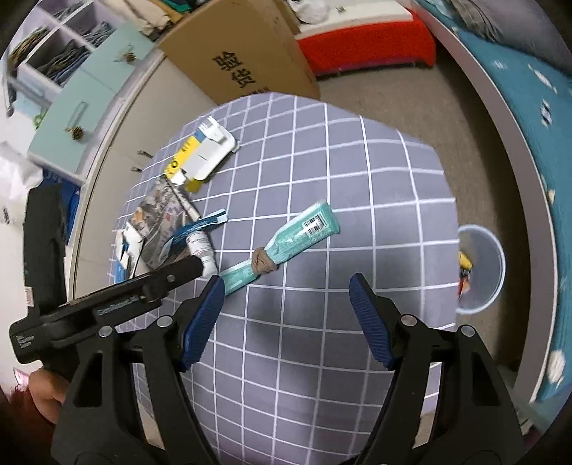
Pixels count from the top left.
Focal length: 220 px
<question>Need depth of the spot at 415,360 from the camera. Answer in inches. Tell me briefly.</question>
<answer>Close to 2.0 inches.</answer>
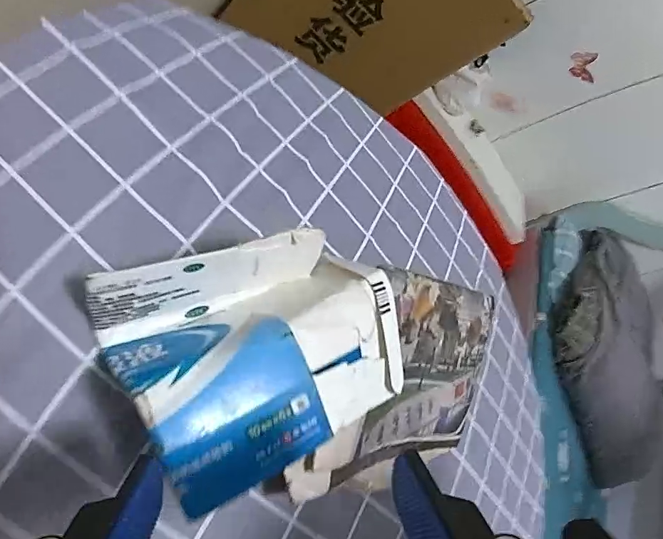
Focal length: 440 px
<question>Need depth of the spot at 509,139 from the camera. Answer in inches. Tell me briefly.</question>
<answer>Close to 61.3 inches.</answer>
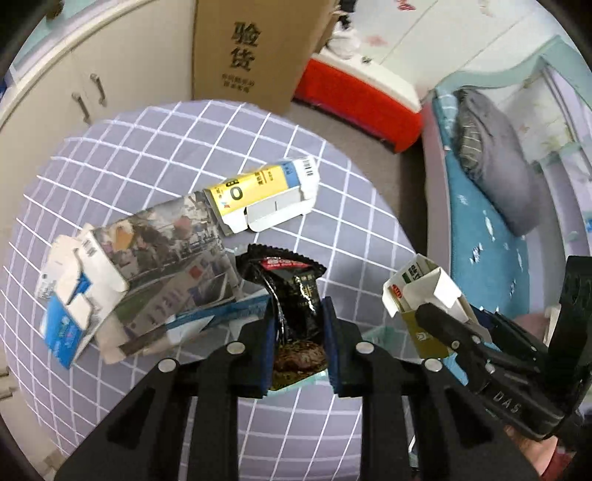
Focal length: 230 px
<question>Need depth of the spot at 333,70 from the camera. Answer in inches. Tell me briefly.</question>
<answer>Close to 34.8 inches.</answer>
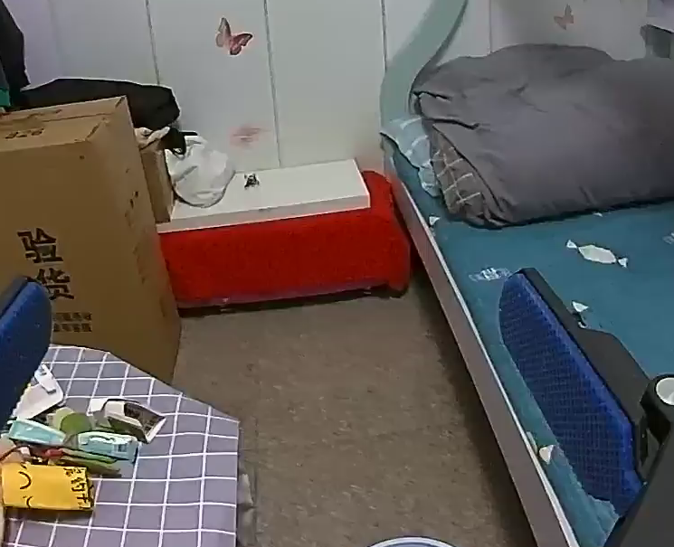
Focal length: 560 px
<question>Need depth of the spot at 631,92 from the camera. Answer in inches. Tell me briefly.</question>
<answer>Close to 53.9 inches.</answer>
